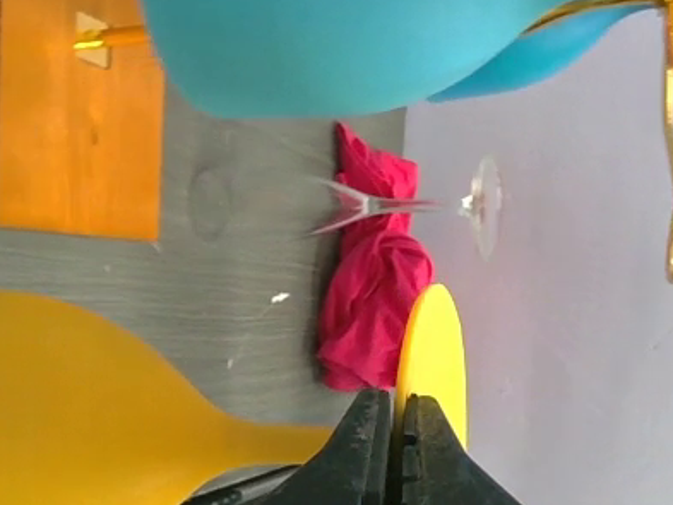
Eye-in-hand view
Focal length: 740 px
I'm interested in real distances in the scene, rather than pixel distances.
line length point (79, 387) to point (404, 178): 67.0 cm.
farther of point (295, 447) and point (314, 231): Point (314, 231).
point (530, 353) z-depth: 87.4 cm.
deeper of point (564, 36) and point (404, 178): Point (404, 178).
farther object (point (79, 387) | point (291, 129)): Point (291, 129).
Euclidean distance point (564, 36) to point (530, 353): 55.7 cm.
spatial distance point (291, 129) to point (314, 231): 9.9 cm.
